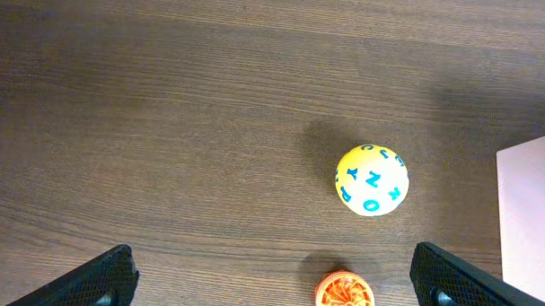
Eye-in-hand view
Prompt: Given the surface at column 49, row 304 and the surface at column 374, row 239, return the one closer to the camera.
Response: surface at column 49, row 304

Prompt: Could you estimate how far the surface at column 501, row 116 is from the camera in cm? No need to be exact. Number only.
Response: 32

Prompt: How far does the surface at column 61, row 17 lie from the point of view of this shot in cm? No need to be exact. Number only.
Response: 36

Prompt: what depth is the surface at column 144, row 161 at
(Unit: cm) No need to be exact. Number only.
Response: 31

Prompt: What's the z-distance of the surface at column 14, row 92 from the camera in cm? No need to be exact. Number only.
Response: 34

